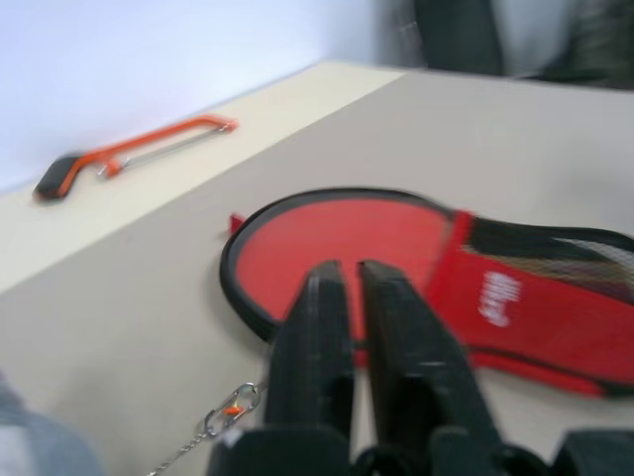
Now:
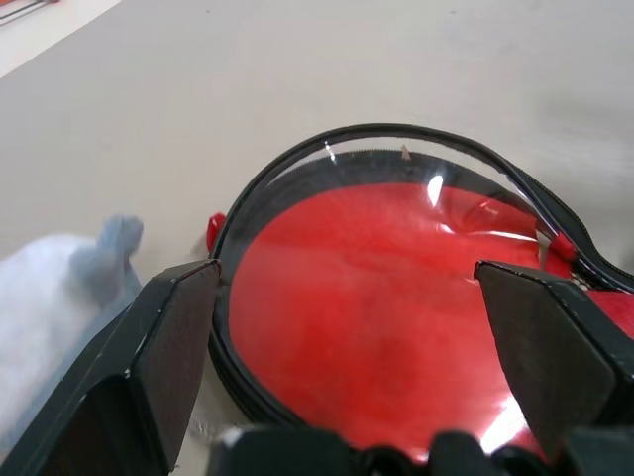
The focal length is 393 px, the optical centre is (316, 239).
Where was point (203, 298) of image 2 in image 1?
on the gripper
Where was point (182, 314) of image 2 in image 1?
on the gripper
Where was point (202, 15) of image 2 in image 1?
[367, 152]
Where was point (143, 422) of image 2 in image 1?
on the gripper
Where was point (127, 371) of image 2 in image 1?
on the gripper
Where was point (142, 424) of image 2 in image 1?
on the gripper
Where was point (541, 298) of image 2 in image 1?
on the gripper
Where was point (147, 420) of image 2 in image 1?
on the gripper
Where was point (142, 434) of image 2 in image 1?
on the gripper
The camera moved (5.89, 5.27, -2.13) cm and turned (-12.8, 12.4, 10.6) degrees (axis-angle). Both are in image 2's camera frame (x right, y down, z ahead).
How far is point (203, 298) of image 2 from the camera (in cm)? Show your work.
In image 1: it moves with the camera, so can't triangulate
Estimated depth ≈ 9.2 cm
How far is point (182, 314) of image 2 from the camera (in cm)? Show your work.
In image 1: it moves with the camera, so can't triangulate
Estimated depth ≈ 7.5 cm
